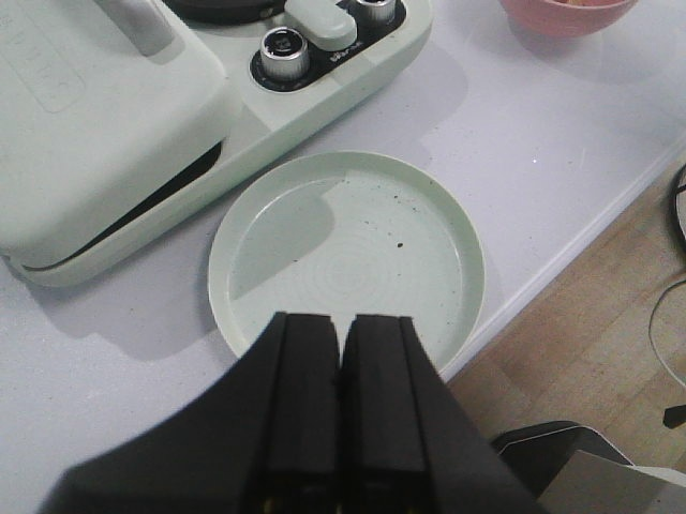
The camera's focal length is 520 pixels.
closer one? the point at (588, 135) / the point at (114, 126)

the point at (114, 126)

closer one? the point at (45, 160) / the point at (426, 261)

the point at (45, 160)

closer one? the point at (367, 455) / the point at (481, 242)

the point at (367, 455)

